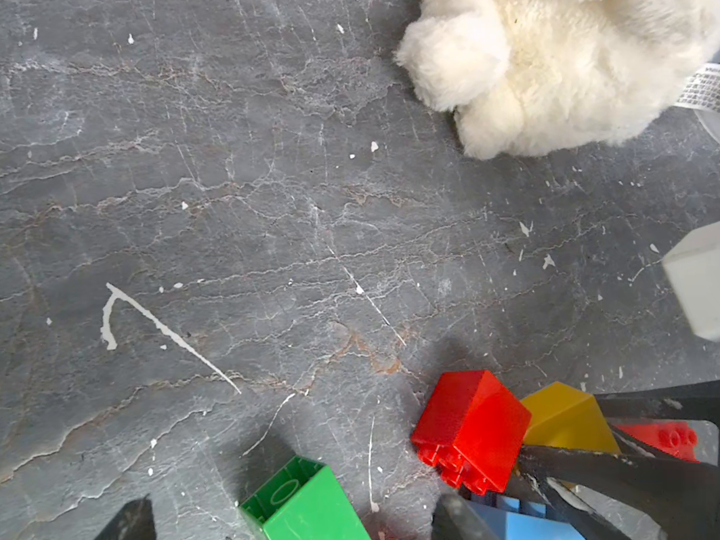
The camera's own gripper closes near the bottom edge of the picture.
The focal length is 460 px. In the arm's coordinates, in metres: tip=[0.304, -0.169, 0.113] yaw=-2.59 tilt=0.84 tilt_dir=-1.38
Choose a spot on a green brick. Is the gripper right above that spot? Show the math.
Green brick: at (313, 538)
Spot straight below the gripper: (200, 478)
Error right in the picture ≈ 0.037 m
Error up in the picture ≈ -0.017 m
Picture right, in the arm's axes = (cos(yaw), sin(yaw)) = (cos(-2.59), sin(-2.59)) = (-0.852, -0.524)
Picture up, in the arm's axes = (-sin(yaw), cos(yaw)) = (0.524, -0.852)
Move = error right * picture right + error up * picture up = 0.037 * (-0.852, -0.524) + (-0.017) * (0.524, -0.852) = (-0.040, -0.005) m
New position = tip + move = (0.304, -0.169) + (-0.040, -0.005) = (0.264, -0.174) m
Length of the move = sqrt((-0.040)^2 + (-0.005)^2) = 0.040 m
Lined up (within 0.02 m)? 0.040 >= 0.02, so no
